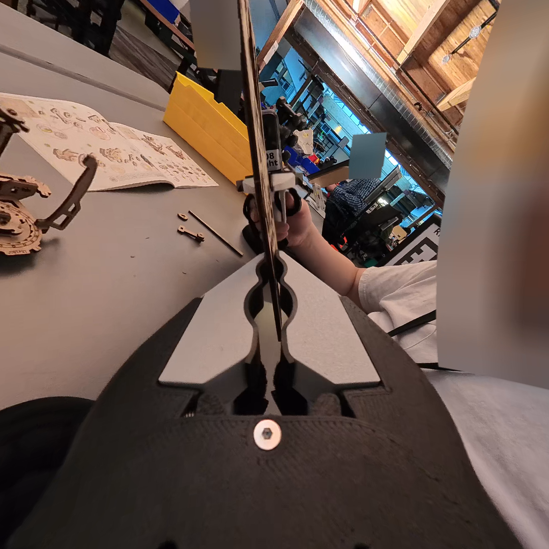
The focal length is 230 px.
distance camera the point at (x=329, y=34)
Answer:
4.806 meters
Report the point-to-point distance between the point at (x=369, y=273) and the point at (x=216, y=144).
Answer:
0.461 meters
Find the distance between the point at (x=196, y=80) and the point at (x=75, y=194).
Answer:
5.312 meters
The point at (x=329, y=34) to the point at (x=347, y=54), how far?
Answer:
0.537 meters
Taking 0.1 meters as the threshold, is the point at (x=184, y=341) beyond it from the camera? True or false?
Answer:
false
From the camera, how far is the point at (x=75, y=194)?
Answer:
0.164 meters
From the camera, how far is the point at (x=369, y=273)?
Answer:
0.503 meters
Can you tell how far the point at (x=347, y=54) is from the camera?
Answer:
4.871 meters
